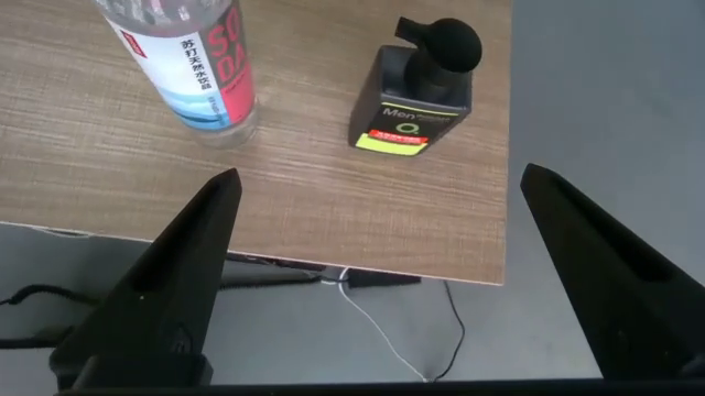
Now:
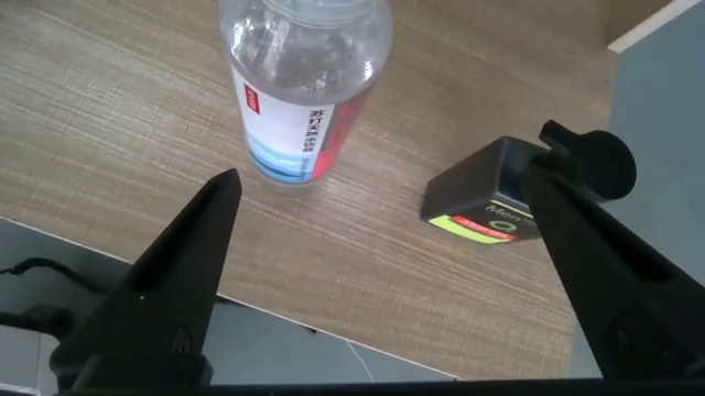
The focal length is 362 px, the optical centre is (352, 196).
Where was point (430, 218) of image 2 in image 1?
[355, 142]
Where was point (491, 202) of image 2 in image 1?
[384, 105]
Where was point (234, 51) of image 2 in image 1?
[102, 2]
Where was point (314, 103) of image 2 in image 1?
[181, 34]
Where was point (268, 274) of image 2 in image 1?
hidden
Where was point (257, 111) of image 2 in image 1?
[143, 55]
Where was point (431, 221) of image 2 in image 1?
[358, 145]
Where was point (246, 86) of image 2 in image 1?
[122, 32]
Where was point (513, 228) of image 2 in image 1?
[417, 128]
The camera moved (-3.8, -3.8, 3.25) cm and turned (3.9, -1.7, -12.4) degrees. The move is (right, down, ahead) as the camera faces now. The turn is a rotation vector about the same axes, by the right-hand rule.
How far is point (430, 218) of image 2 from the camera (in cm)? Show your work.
Same point in image 1: (355, 142)
Lens distortion: small
Without the rotation = (355, 142) rotated by (-3.9, 1.7, 12.4) degrees = (374, 170)
Parallax in x = 374 - 430 = -56 px
Pixels from centre = 374 - 352 = 22 px
Depth = (focal length * move right - pixels from centre * move ahead) / parallax = (362 * (-3.8) - 22 * 3.25) / (-56) = (-1375.6 - 71.5) / (-56) = -1447.1 / (-56) = 25.8 cm
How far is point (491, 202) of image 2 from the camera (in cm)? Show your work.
Same point in image 1: (384, 105)
Lens distortion: small
Without the rotation = (384, 105) rotated by (-3.9, 1.7, 12.4) degrees = (410, 140)
Parallax in x = 410 - 491 = -81 px
Pixels from centre = 410 - 352 = 58 px
Depth = (focal length * move right - pixels from centre * move ahead) / parallax = (362 * (-3.8) - 58 * 3.25) / (-81) = (-1375.6 - 188.5) / (-81) = -1564.1 / (-81) = 19.3 cm
